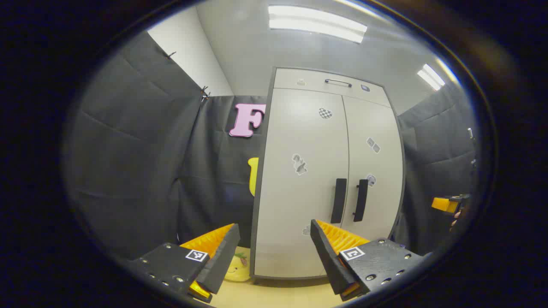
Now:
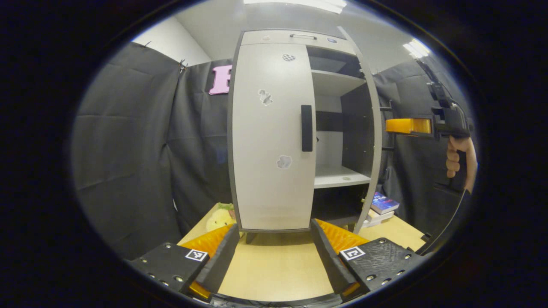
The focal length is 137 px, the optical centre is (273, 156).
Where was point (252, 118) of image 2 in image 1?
[283, 185]
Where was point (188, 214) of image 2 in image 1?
hidden
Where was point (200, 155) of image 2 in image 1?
[212, 197]
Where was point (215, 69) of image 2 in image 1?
[237, 106]
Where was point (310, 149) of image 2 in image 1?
[338, 219]
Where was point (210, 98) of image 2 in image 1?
[230, 139]
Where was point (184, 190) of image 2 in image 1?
[190, 227]
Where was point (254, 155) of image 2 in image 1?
[280, 223]
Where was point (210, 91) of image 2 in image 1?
[231, 132]
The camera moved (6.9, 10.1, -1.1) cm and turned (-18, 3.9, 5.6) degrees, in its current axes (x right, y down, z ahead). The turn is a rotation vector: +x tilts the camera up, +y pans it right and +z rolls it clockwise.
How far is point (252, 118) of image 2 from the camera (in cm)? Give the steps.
Same point in image 1: (283, 185)
Lens distortion: too large to triangulate
Depth ≈ 39.6 cm
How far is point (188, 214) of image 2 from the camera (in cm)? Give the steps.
Same point in image 1: hidden, so can't triangulate
Depth ≈ 88.1 cm
